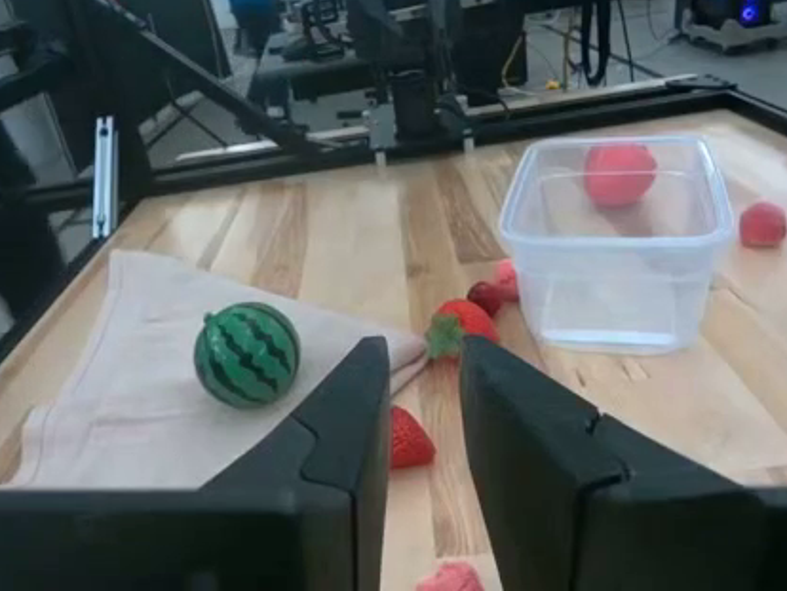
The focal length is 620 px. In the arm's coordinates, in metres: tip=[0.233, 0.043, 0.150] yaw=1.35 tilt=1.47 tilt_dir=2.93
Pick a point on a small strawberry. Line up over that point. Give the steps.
Small strawberry: pixel (411, 441)
Where the gripper would land: below the picture
Error right in the picture ≈ -0.005 m
Error up in the picture ≈ 0.146 m
Picture right, in the arm's axes = (cos(yaw), sin(yaw)) = (cos(1.35), sin(1.35)) = (0.219, 0.976)
Picture up, in the arm's axes = (-sin(yaw), cos(yaw)) = (-0.976, 0.219)
Move = error right × picture right + error up × picture up = -0.005 × (0.219, 0.976) + 0.146 × (-0.976, 0.219) = (-0.144, 0.027) m
Target = tip + move = (0.233, 0.043) + (-0.144, 0.027) = (0.089, 0.070) m
Distance to move = √((-0.144)² + 0.027²) = 0.147 m
Lined up before moving (within 0.02 m)? 0.147 ≥ 0.02, so no
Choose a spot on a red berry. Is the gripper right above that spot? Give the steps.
Red berry: pixel (483, 293)
Where the gripper would land: below the picture
Error right in the picture ≈ 0.054 m
Error up in the picture ≈ 0.277 m
Picture right, in the arm's axes = (cos(yaw), sin(yaw)) = (cos(1.35), sin(1.35)) = (0.219, 0.976)
Picture up, in the arm's axes = (-sin(yaw), cos(yaw)) = (-0.976, 0.219)
Move = error right × picture right + error up × picture up = 0.054 × (0.219, 0.976) + 0.277 × (-0.976, 0.219) = (-0.259, 0.113) m
Target = tip + move = (0.233, 0.043) + (-0.259, 0.113) = (-0.026, 0.156) m
Distance to move = √((-0.259)² + 0.113²) = 0.283 m
Lined up (within 0.02 m)? 0.283 ≥ 0.02, so no
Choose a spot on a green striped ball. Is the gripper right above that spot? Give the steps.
Green striped ball: pixel (246, 346)
Where the gripper would land: below the picture
Error right in the picture ≈ -0.093 m
Error up in the picture ≈ 0.199 m
Picture right, in the arm's axes = (cos(yaw), sin(yaw)) = (cos(1.35), sin(1.35)) = (0.219, 0.976)
Picture up, in the arm's axes = (-sin(yaw), cos(yaw)) = (-0.976, 0.219)
Move = error right × picture right + error up × picture up = -0.093 × (0.219, 0.976) + 0.199 × (-0.976, 0.219) = (-0.215, -0.047) m
Target = tip + move = (0.233, 0.043) + (-0.215, -0.047) = (0.018, -0.004) m
Distance to move = √((-0.215)² + (-0.047)²) = 0.220 m
Lined up (within 0.02 m)? 0.220 ≥ 0.02, so no
